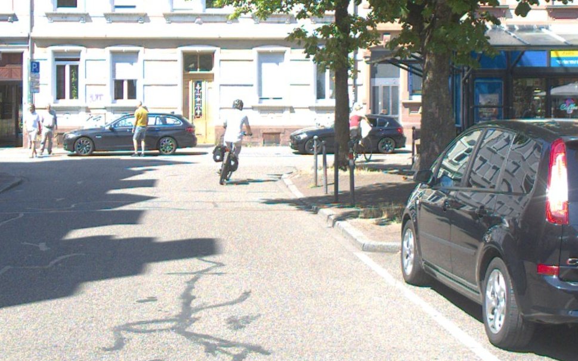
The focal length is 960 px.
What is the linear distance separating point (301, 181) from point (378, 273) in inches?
426

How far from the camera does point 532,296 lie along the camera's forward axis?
258 inches

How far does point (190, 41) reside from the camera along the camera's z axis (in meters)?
39.1

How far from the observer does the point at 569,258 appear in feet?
21.3

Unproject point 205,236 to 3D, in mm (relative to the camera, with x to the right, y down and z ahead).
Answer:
(-1100, 708, 12714)

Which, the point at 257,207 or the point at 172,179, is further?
the point at 172,179

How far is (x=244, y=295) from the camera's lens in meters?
8.59

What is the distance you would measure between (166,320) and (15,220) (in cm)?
795

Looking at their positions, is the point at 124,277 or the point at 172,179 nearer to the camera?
the point at 124,277

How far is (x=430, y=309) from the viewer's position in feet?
27.1

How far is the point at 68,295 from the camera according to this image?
844cm

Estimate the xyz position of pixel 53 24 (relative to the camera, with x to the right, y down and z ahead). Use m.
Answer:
(-9.56, -6.04, 38.48)

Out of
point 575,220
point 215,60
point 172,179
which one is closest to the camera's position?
point 575,220

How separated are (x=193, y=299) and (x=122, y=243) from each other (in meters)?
3.81

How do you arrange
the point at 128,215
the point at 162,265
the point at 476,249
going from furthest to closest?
the point at 128,215 → the point at 162,265 → the point at 476,249

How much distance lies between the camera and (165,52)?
39.1 meters

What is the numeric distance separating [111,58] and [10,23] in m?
4.27

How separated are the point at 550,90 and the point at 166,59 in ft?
69.0

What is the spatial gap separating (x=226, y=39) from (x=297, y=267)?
2973cm

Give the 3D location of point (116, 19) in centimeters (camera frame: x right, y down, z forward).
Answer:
(-706, -628, 3876)

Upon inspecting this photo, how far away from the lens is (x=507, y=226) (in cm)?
673

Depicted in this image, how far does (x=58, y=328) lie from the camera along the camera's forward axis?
7.09 meters

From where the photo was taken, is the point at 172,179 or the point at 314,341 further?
the point at 172,179
